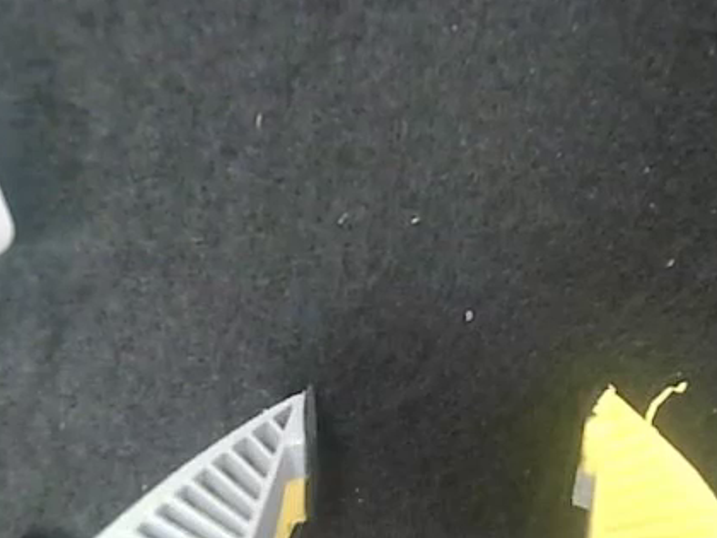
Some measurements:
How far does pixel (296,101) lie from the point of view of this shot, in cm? 11.8
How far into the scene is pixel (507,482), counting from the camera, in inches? 5.0
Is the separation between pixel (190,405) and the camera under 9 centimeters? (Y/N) N
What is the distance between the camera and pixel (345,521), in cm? 12.5
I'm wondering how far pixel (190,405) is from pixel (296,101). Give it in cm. 4.9
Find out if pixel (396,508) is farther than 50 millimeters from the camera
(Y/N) Y
